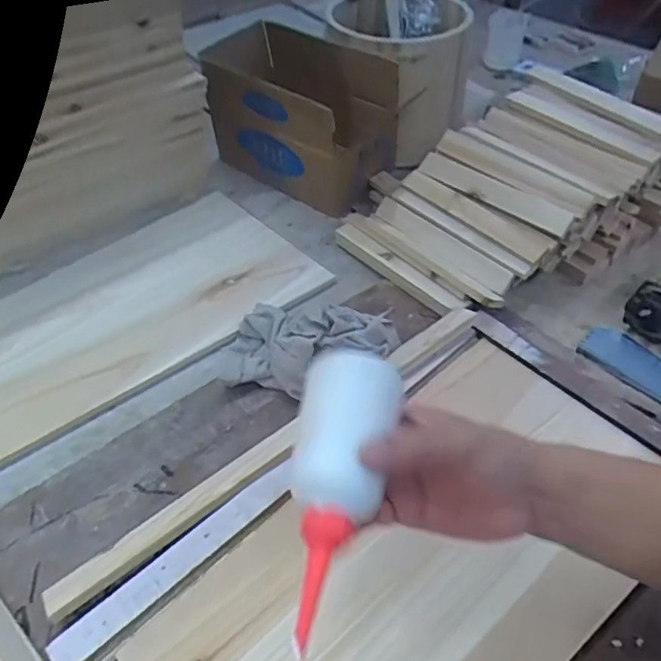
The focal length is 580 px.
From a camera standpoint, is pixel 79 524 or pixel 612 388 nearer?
pixel 79 524

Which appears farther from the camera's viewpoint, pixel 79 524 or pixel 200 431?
pixel 200 431

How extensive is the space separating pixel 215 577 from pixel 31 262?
49.9cm

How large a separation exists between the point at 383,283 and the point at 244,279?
162 mm

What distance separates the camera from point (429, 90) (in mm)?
794

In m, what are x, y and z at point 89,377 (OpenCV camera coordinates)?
(-0.245, 0.048, 0.595)

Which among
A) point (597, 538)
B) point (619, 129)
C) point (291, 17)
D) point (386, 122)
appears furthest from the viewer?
point (291, 17)

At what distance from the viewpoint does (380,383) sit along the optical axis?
363 mm

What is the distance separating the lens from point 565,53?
113.4 cm

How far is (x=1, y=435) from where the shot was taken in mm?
552

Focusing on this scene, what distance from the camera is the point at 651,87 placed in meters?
0.879

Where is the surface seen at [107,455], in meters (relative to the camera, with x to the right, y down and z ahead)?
(-0.200, 0.112, 0.525)

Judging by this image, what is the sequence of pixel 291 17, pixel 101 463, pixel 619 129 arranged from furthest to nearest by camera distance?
pixel 291 17, pixel 619 129, pixel 101 463

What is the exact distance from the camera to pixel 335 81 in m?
0.811

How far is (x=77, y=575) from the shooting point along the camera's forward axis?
0.440 meters

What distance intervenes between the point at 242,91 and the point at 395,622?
2.047ft

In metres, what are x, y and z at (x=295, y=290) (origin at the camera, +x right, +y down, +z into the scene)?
(-0.039, -0.045, 0.656)

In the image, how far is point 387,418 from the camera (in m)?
0.349

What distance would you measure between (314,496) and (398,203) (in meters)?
0.477

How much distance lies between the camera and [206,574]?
1.449 feet

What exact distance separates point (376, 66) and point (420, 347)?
375mm

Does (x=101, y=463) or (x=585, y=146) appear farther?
(x=585, y=146)

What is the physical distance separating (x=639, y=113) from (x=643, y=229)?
0.445ft
